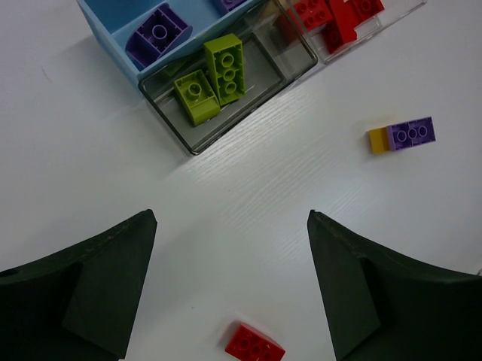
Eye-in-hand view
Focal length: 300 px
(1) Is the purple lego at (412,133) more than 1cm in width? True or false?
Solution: true
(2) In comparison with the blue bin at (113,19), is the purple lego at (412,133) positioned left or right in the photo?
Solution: right
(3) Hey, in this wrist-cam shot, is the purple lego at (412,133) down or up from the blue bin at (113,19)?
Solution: down
